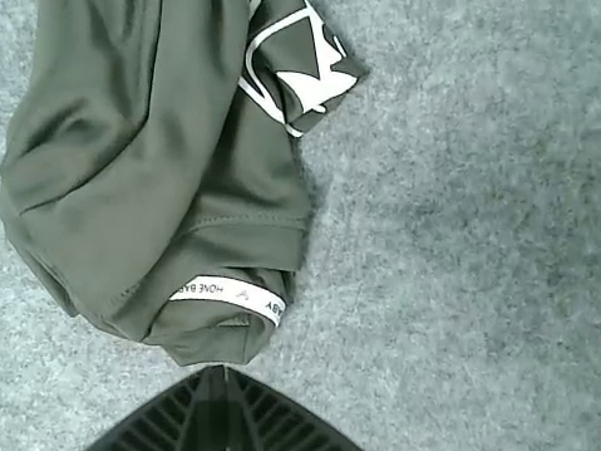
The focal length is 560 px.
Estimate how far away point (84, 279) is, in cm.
22.7
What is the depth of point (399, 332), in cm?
24.6
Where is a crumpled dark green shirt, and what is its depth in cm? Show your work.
Location: (149, 171)
Edge pixels: (12, 122), (308, 190)
Span in the image = √((308 − 12)² + (190 − 122)²) = 304 px
Real span ≈ 12.2 cm
Distance = focal length × real span / span in the image = 560 × 12.2 / 304 = 22.5 cm
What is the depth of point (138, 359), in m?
0.265
